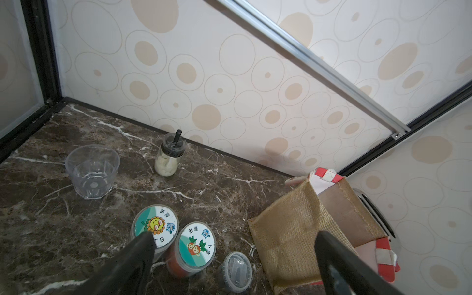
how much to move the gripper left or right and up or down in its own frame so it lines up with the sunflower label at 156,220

Left by 151 mm; down by 176 mm.

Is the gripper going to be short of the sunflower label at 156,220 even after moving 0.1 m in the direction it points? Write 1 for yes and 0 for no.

1

